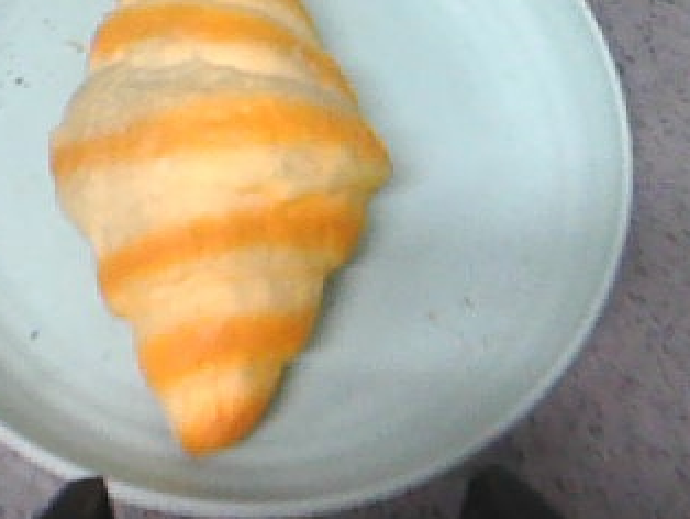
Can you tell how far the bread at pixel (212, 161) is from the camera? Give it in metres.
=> about 0.248 metres
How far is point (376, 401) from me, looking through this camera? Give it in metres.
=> about 0.276 metres
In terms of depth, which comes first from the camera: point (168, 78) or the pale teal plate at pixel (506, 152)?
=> point (168, 78)
